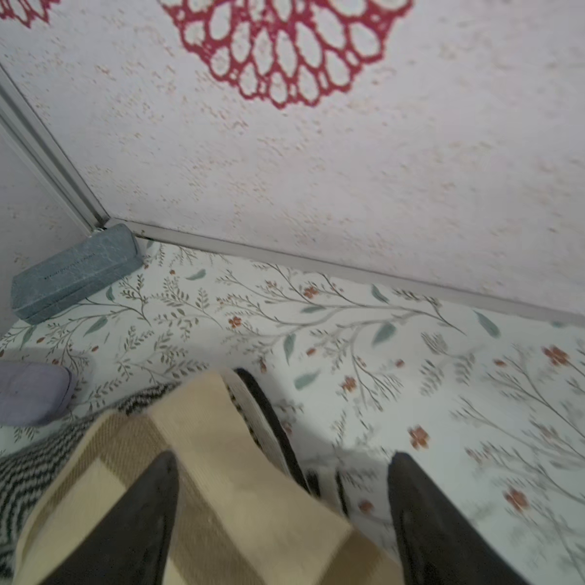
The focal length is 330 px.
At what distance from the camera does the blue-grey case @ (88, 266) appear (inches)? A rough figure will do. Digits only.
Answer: 17
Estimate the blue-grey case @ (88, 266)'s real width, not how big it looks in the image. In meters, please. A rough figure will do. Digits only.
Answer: 0.07
